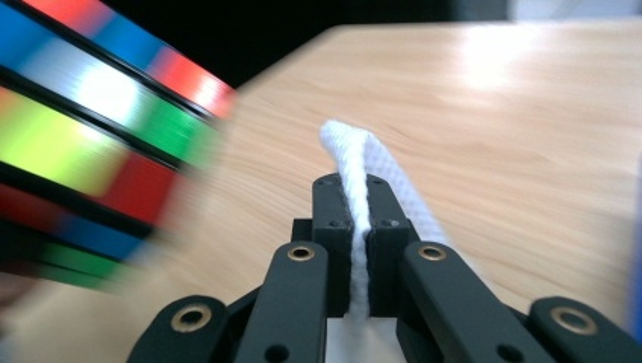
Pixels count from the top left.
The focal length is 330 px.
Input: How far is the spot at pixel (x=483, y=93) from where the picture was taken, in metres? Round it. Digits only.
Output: 0.32
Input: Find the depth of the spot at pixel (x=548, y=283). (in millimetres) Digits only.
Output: 173
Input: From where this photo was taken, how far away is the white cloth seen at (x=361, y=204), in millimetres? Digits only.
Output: 85
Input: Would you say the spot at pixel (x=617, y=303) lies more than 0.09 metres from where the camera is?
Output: Yes
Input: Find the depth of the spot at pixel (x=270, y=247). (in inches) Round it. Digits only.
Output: 10
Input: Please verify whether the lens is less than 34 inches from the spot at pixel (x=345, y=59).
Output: Yes
